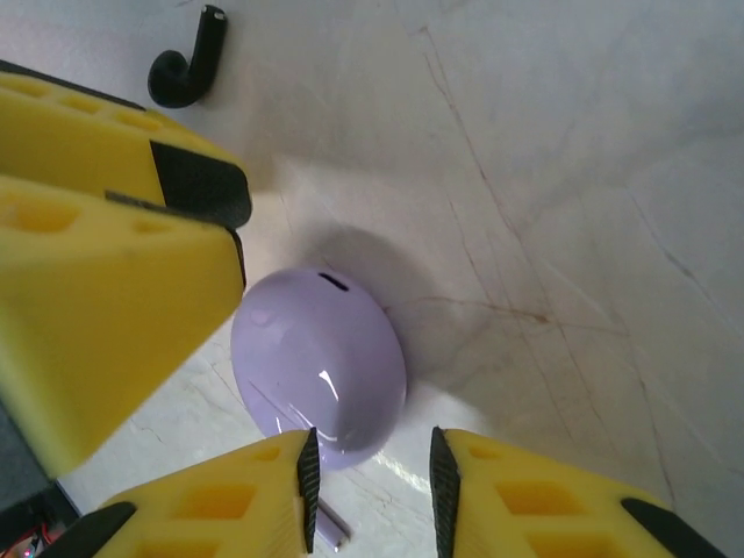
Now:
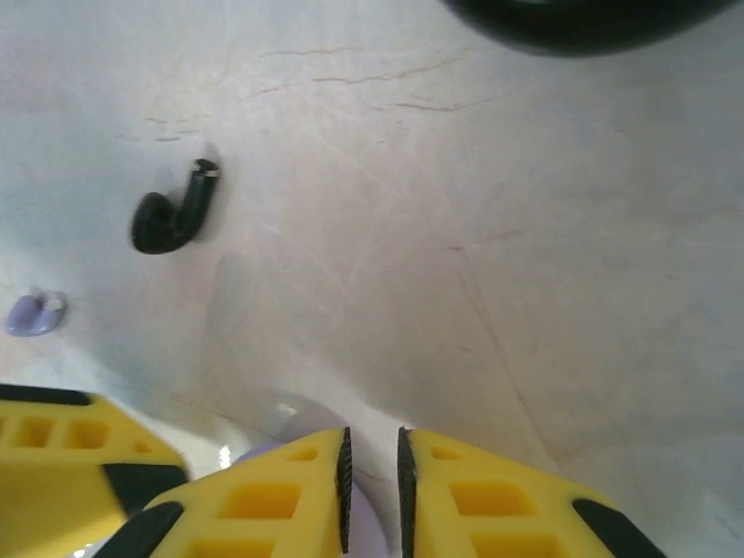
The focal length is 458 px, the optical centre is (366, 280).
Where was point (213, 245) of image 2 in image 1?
[220, 98]
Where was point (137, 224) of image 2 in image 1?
[154, 77]
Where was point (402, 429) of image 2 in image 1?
on the gripper
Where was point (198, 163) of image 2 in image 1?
[206, 6]
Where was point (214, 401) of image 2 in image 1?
hidden
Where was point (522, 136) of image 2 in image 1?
out of view
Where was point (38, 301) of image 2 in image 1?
hidden
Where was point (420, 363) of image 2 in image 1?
[397, 165]
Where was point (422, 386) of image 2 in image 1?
[399, 190]
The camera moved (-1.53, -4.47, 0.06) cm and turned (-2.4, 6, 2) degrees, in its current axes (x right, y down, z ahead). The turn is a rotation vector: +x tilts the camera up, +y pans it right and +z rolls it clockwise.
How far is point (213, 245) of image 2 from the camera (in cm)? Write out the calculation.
In image 1: (220, 98)
Lens distortion: small
Without the rotation = (220, 98) rotated by (2.4, -6, -2) degrees = (155, 74)
Shift in y = 74 - 245 = -171 px
Pixels from centre = 74 - 280 = -206 px
Depth = (focal length × move down - pixels from centre × move ahead) / shift = (458 × (-4.47) - (-206) × 0.06) / (-171) = (-2047.26 - (-12.36)) / (-171) = -2034.9 / (-171) = 11.9 cm
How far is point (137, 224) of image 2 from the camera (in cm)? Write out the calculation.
In image 1: (154, 77)
Lens distortion: small
Without the rotation = (154, 77) rotated by (2.4, -6, -2) degrees = (79, 50)
Shift in y = 50 - 224 = -174 px
Pixels from centre = 50 - 280 = -230 px
Depth = (focal length × move down - pixels from centre × move ahead) / shift = (458 × (-4.47) - (-230) × 0.06) / (-174) = (-2047.26 - (-13.8)) / (-174) = -2033.46 / (-174) = 11.7 cm
